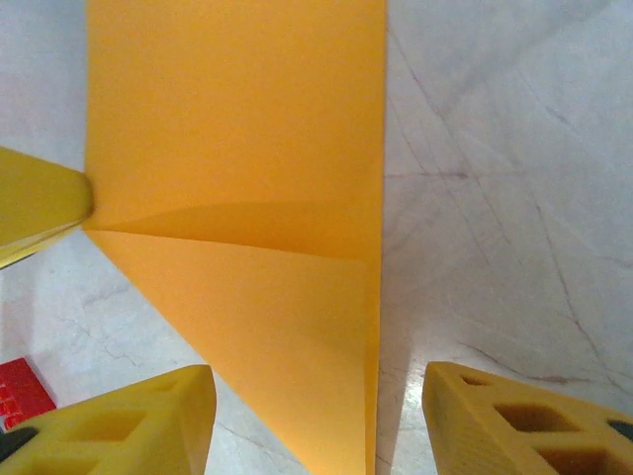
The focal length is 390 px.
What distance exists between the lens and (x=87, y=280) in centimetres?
22.9

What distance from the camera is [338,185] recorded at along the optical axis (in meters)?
0.118

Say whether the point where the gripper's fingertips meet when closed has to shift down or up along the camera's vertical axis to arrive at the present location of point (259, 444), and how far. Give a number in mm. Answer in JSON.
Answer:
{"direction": "down", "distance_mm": 49}

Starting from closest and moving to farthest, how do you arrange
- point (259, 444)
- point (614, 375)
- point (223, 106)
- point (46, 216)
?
point (614, 375) < point (46, 216) < point (223, 106) < point (259, 444)

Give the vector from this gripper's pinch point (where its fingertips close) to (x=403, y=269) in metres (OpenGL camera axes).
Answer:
(0.025, 0.026, -0.019)

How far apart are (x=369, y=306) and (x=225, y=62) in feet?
0.312

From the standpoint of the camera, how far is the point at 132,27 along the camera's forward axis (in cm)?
15.7

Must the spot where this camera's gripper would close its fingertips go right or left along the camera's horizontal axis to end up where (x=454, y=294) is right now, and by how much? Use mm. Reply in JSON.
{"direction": "right", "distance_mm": 37}

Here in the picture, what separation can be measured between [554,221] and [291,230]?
0.074 meters

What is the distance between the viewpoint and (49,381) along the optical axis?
289 mm

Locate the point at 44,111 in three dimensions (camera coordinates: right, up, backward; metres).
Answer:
(-0.163, 0.077, -0.233)

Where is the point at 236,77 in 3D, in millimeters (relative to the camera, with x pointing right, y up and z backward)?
(-26, 55, -131)

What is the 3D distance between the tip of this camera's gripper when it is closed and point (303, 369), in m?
0.045

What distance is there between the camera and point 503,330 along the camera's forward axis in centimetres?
9.8

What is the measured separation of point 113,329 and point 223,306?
0.357 ft

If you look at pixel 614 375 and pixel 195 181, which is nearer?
pixel 614 375

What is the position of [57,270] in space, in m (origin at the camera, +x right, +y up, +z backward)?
(-0.167, -0.021, -0.252)

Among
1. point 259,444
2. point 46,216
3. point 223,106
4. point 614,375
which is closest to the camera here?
point 614,375

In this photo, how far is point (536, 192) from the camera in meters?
0.089

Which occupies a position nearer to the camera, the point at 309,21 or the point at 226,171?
the point at 309,21

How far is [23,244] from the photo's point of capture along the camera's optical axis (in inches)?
4.51

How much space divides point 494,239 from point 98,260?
20.7 centimetres

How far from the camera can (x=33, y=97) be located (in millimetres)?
239

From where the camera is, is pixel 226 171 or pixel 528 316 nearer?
pixel 528 316

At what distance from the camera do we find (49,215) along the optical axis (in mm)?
115

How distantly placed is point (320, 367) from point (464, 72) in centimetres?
9.8
